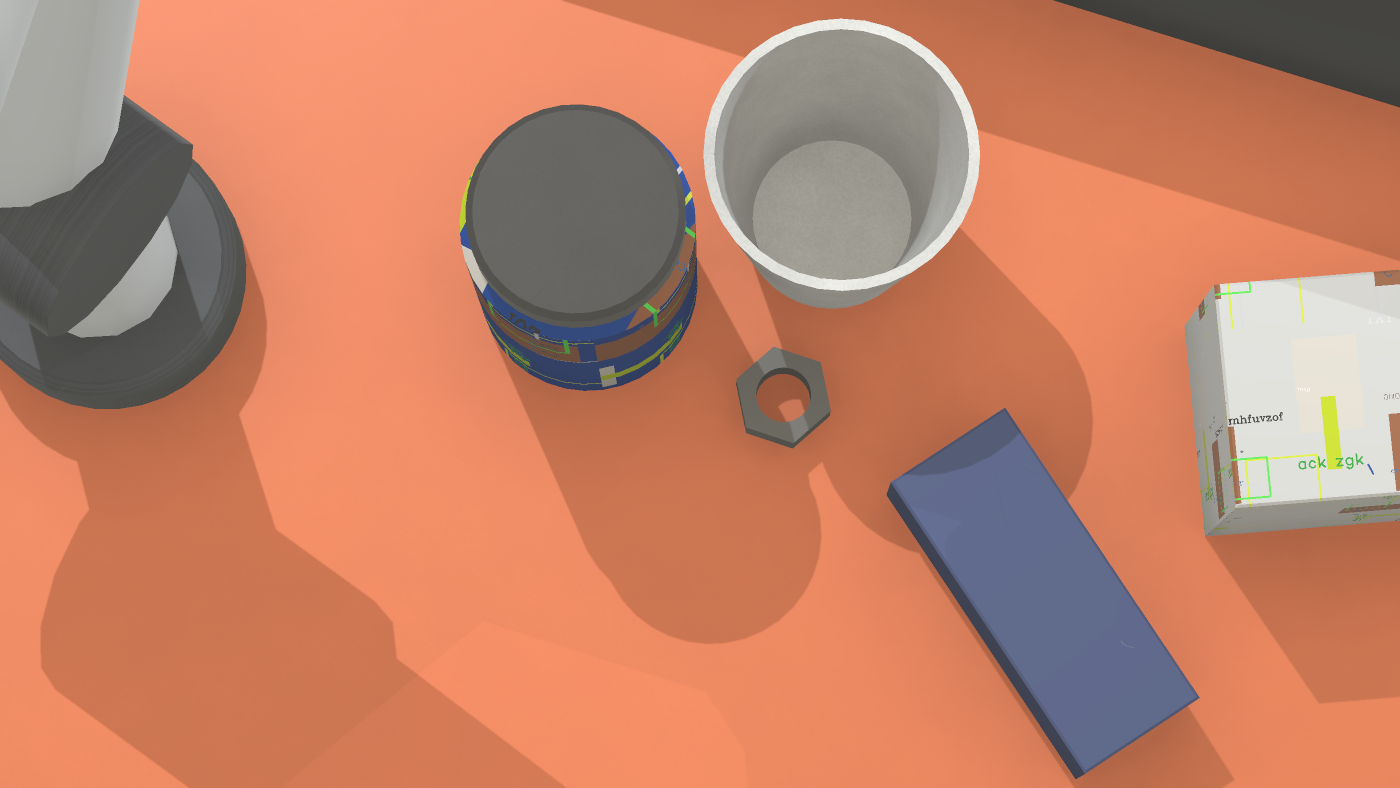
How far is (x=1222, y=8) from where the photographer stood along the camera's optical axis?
1.272m

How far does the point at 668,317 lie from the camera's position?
1.236 meters

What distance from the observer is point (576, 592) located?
4.272 ft

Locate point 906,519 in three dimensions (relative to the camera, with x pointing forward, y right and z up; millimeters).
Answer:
(1294, 61, -37)

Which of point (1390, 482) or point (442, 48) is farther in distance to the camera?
point (442, 48)

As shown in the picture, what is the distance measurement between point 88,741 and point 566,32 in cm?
25.7

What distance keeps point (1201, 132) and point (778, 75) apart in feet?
0.501

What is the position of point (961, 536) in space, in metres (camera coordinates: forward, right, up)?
(1.269, 0.076, -0.041)

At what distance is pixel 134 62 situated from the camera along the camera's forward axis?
1.324 meters

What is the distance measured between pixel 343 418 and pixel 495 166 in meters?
0.148

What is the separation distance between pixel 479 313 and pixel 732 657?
129 millimetres

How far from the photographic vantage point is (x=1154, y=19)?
4.297 feet

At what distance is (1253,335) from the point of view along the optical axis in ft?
4.039

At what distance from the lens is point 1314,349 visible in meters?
1.230

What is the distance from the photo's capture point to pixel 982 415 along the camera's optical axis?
1309 millimetres

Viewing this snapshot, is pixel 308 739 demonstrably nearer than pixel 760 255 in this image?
No
